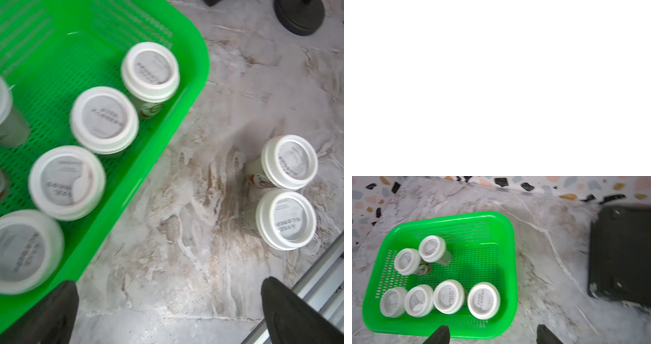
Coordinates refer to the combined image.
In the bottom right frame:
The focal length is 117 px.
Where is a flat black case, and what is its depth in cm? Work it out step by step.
Location: (625, 254)
Edges: (624, 301), (627, 205)
Size in the image = √((627 - 624)² + (301 - 205)²) = 96 px
True size ≈ 20.0 cm
Distance = focal length · true size / size in the image = 117 · 20.0 / 96 = 24.4 cm
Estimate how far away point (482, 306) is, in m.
0.250
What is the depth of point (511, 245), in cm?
25.5
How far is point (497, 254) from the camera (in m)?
0.354
